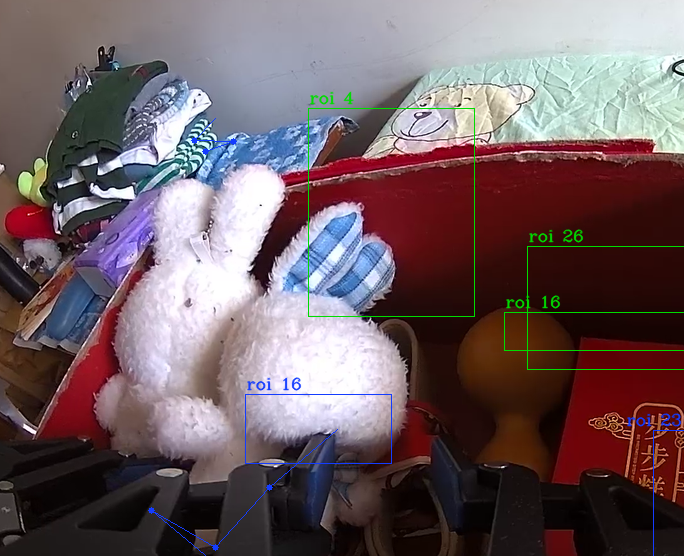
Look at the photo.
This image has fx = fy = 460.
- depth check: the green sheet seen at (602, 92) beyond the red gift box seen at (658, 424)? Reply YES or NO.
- YES
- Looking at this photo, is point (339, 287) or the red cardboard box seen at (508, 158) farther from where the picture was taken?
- Point (339, 287)
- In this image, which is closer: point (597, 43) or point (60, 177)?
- Point (597, 43)
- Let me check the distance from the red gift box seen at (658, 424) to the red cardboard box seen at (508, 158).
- 12.0 centimeters
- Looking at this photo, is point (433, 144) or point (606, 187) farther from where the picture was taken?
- Point (433, 144)
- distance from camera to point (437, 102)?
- 50.4 centimeters
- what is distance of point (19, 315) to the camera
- 82.8 centimeters
